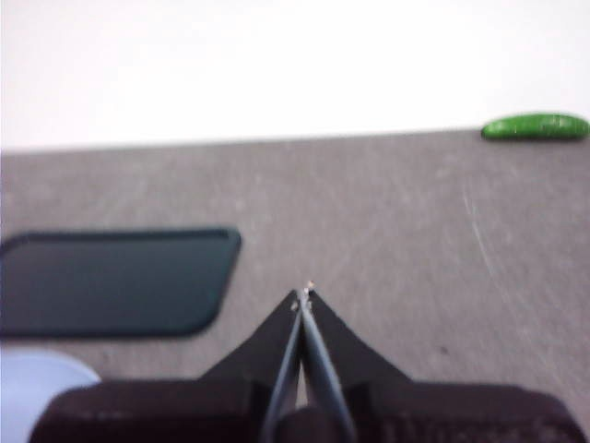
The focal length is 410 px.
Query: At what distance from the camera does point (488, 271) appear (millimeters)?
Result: About 381 mm.
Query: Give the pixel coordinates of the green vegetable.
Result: (535, 125)
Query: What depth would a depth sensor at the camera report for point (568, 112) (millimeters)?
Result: About 752 mm.
